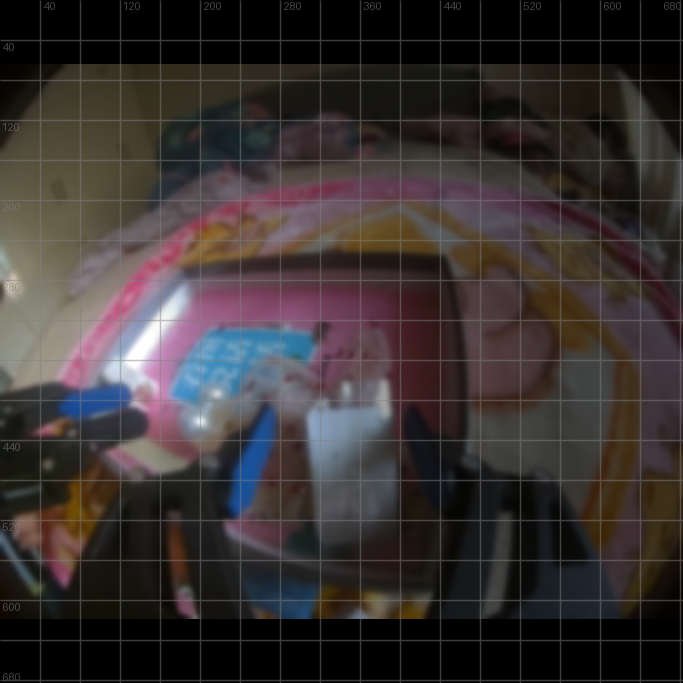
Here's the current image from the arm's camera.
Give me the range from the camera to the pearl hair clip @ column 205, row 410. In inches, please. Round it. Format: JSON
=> {"value_in": 5}
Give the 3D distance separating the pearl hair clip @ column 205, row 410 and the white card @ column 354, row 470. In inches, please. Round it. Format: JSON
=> {"value_in": 4}
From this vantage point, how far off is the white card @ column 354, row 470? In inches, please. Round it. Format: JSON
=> {"value_in": 4}
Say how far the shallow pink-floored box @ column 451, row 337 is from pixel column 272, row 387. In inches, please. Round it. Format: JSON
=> {"value_in": 5}
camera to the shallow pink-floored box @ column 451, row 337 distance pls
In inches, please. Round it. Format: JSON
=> {"value_in": 6}
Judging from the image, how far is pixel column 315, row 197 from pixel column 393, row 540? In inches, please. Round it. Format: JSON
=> {"value_in": 21}
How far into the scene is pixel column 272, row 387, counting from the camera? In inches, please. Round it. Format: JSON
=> {"value_in": 5}
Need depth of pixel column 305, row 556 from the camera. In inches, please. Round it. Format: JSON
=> {"value_in": 4}
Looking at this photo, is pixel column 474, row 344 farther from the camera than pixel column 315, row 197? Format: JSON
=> {"value": false}
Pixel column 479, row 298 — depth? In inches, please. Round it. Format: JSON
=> {"value_in": 8}
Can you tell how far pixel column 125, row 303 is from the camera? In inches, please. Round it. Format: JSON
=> {"value_in": 13}
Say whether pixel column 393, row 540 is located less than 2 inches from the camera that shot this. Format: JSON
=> {"value": false}
